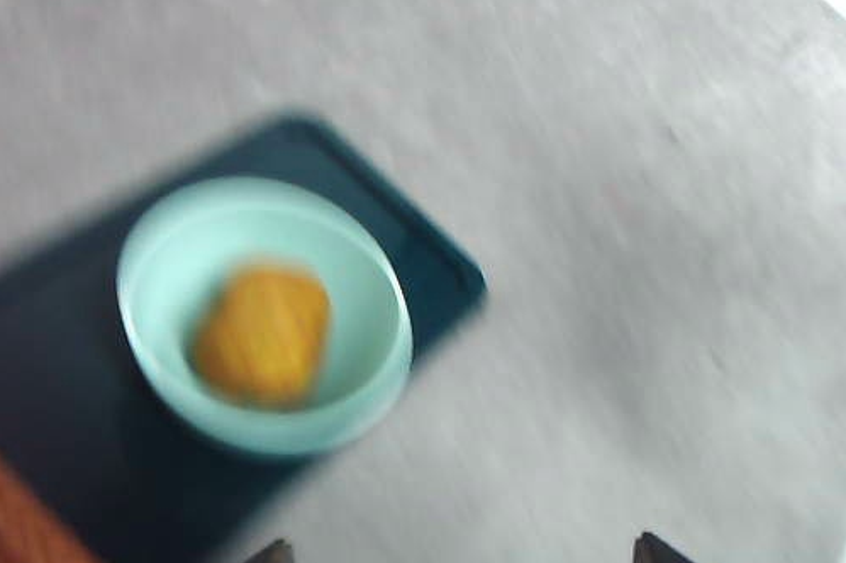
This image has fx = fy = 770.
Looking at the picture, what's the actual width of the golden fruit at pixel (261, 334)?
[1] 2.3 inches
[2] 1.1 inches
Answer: [1] 2.3 inches
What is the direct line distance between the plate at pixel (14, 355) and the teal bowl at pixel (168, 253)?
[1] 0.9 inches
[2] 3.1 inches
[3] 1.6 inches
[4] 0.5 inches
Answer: [2] 3.1 inches
